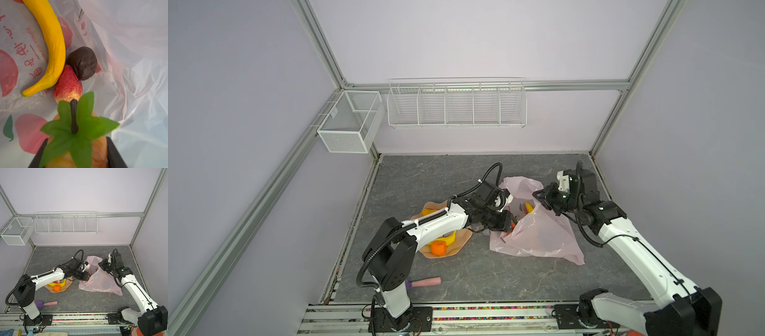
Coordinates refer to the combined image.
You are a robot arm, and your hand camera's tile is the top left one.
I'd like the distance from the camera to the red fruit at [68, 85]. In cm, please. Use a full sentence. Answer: From the viewpoint of this photo, the red fruit at [68, 85] is 20.1 centimeters away.
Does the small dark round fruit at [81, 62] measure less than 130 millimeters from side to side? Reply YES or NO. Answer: YES
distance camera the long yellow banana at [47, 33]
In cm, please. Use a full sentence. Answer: Relative to the camera, the long yellow banana at [47, 33] sits at a depth of 19.6 centimeters.
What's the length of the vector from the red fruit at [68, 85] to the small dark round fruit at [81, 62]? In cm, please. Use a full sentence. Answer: The straight-line distance between the red fruit at [68, 85] and the small dark round fruit at [81, 62] is 4.9 centimeters.
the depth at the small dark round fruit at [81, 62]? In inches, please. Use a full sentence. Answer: The range from the camera to the small dark round fruit at [81, 62] is 8.6 inches.
